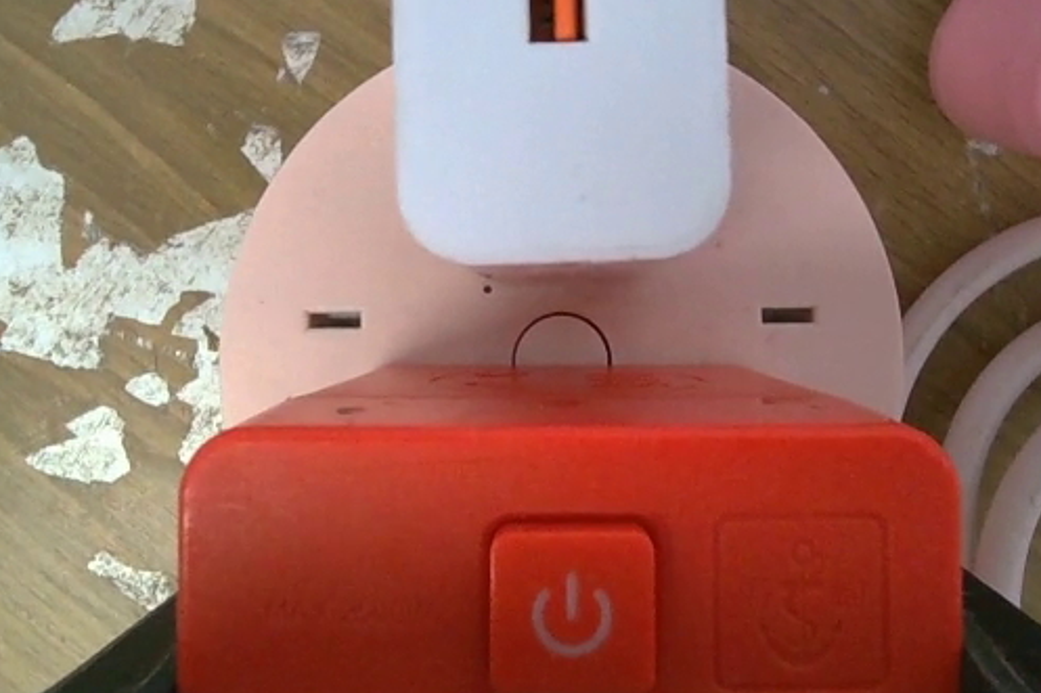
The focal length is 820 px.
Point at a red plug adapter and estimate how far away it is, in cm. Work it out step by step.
Position in the image: (662, 576)
Edge pixels: (181, 576), (958, 576)
Size in the image = 958 - 181 = 777 px
Actual size ≈ 5.8 cm
Distance from the camera = focal length * actual size / size in the image = 820 * 5.8 / 777 = 6.1 cm
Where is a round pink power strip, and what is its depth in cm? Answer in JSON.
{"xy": [788, 296], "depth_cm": 11.9}
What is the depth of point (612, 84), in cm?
6.7
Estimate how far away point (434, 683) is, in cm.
6.0
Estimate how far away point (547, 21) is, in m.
0.070
